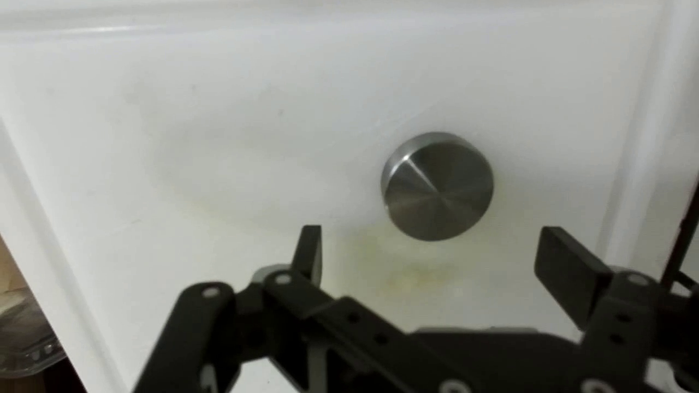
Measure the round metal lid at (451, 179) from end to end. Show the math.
Physical size ≈ 4.5 cm
Opposite edges: (386, 206), (489, 165)
Size in the image = √((489 − 386)² + (206 − 165)²) = 111 px
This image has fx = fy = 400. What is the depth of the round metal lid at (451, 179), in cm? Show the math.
Distance = focal length × physical size / size in the image = 400 × 4.5 / 111 = 16.2 cm
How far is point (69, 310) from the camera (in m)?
0.188
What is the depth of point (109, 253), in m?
0.176
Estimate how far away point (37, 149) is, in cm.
15.4
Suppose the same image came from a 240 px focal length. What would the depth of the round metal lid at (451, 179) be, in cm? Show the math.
Distance = focal length × physical size / size in the image = 240 × 4.5 / 111 = 9.7 cm
